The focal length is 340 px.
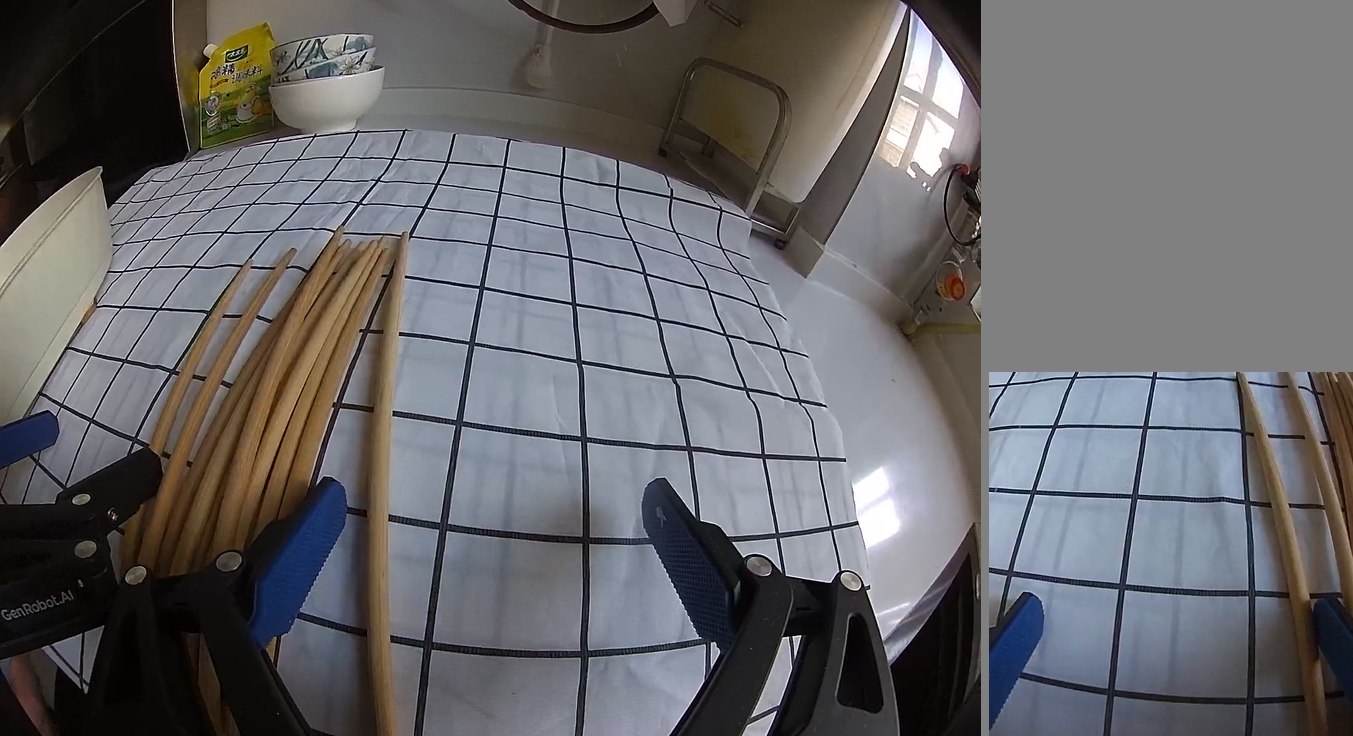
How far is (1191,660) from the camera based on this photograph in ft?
0.37

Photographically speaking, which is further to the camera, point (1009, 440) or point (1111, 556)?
point (1009, 440)

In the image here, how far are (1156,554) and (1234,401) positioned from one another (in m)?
0.09

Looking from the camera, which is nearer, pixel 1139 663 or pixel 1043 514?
pixel 1139 663

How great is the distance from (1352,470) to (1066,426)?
0.463 feet

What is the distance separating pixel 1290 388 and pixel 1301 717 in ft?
0.52

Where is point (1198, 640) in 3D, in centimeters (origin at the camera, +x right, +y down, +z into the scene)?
(1.0, 3.0, 11.5)

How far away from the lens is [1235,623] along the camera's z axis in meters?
0.12

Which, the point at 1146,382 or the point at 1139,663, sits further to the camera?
the point at 1146,382

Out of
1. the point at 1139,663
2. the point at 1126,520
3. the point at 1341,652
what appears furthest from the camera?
the point at 1126,520

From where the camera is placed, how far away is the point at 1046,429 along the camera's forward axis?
0.15m

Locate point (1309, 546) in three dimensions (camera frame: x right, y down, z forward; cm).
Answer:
(5.5, -0.2, 12.7)

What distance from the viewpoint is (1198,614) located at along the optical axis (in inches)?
4.68

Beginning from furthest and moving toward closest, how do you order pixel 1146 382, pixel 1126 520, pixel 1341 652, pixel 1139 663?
pixel 1146 382, pixel 1126 520, pixel 1139 663, pixel 1341 652

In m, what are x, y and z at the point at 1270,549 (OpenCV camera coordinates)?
(0.038, -0.001, 0.127)

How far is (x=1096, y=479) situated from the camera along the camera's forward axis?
0.14 metres

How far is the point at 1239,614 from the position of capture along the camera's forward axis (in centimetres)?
11.8

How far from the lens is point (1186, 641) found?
0.379 feet

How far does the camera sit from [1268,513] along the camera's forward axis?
133 mm

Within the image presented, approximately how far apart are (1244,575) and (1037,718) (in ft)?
0.30

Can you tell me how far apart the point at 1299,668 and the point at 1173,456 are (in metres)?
0.10

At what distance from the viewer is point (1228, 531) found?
13.0 centimetres

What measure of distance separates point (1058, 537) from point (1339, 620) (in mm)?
108
